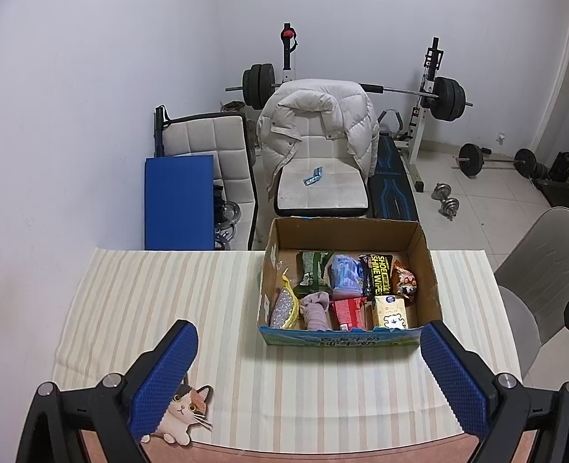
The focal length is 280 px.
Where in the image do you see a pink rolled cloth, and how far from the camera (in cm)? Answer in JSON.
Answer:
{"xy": [317, 316], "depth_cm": 47.3}

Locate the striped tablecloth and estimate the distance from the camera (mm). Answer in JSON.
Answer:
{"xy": [149, 296], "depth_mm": 564}

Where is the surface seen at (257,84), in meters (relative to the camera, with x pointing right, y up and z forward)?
(-0.159, 0.783, 1.339)

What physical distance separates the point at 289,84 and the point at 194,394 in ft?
3.769

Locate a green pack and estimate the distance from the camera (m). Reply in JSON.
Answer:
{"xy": [311, 269], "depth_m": 0.531}

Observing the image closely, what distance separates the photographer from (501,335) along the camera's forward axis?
435mm

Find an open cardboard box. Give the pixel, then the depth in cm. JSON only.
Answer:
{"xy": [434, 292], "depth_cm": 43.3}

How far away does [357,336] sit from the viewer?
41.2 centimetres

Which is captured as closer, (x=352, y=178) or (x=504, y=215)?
(x=352, y=178)

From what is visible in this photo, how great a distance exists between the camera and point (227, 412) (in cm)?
40.6

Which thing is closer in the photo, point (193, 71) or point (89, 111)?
point (89, 111)

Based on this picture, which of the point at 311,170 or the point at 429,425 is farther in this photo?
the point at 311,170

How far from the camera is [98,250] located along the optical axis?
25.91 inches

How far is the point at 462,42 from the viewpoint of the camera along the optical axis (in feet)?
4.023

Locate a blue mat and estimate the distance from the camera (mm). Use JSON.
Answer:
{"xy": [178, 202], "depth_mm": 939}

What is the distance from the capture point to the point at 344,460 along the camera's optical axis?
13.17 inches

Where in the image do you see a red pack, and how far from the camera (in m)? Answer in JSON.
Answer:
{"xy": [347, 314], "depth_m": 0.484}

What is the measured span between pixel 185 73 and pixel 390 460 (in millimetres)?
1479

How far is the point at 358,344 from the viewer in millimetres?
452

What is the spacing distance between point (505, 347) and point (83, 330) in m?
0.962

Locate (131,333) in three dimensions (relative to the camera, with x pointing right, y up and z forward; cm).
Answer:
(-33.5, -21.5, 50.7)

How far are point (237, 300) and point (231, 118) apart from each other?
0.655 metres

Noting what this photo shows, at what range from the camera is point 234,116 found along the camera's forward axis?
2.985 feet
